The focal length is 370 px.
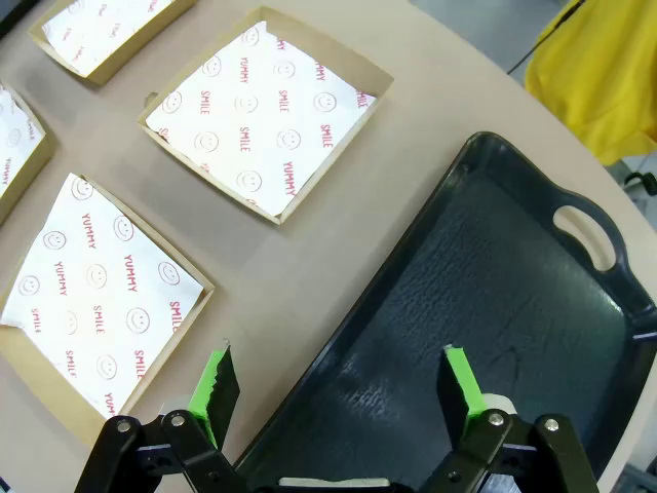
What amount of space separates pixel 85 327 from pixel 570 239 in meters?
0.40

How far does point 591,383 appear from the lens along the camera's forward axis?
0.27 metres

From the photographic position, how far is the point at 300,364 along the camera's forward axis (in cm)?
24.3

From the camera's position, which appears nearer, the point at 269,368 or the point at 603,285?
the point at 269,368

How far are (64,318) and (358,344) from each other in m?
0.22

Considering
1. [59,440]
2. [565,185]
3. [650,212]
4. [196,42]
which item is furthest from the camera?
[650,212]

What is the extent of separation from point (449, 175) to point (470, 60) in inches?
6.09

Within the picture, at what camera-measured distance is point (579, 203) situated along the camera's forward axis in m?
0.26

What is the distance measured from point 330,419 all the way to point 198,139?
223mm

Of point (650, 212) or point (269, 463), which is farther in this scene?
point (650, 212)

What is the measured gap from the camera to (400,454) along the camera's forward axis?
0.23 meters

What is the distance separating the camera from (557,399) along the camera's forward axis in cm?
25.8

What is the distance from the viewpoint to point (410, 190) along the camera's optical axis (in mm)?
275

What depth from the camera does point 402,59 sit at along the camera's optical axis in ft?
0.98

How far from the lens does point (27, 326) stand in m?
0.22

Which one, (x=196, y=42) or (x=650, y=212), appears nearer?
(x=196, y=42)

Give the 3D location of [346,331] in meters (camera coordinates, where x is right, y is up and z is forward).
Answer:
(0.011, -0.048, 0.229)

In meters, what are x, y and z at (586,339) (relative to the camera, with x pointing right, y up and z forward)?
(0.231, -0.076, 0.272)

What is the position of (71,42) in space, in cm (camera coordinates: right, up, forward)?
(-25.4, 20.8, 25.8)

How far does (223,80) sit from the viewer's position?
0.887ft

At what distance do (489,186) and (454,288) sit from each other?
92 mm

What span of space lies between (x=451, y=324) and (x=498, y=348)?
0.05m

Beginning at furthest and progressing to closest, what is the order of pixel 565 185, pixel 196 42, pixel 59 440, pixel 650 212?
pixel 650 212 → pixel 565 185 → pixel 196 42 → pixel 59 440
